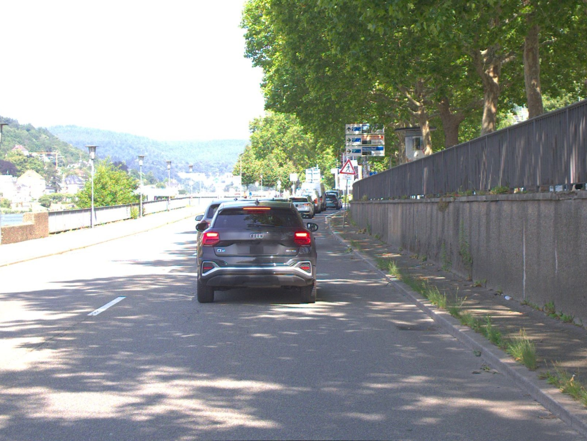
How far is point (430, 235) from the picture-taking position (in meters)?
30.0

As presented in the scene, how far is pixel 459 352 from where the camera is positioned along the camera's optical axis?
12.9m

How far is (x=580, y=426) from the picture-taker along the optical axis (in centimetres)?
829

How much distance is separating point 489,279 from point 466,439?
12609 mm

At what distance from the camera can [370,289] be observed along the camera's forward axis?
70.6 ft

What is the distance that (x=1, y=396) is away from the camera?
9.91m

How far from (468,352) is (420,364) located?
117cm

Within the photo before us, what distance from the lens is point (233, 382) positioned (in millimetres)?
10783

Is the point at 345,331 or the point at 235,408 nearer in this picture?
the point at 235,408

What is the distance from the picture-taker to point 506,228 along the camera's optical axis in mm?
19035

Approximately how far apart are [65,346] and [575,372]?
216 inches

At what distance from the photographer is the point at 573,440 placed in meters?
8.05

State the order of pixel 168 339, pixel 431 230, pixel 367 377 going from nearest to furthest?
pixel 367 377
pixel 168 339
pixel 431 230

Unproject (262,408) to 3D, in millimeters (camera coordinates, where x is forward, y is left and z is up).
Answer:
(9335, 234, -1385)

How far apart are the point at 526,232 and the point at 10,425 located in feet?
33.3

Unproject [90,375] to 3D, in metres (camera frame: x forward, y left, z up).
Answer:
(11.12, 1.80, -1.36)

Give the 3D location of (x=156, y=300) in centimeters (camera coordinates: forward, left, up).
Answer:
(1946, 213, -122)

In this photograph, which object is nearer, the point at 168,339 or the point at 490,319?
the point at 168,339

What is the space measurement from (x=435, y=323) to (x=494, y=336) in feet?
10.3

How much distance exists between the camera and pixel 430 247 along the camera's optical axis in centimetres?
2989

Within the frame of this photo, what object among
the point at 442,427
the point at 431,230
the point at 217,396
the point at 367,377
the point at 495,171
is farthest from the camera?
the point at 431,230

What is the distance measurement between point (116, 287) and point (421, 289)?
18.1 feet

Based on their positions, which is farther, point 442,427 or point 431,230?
point 431,230
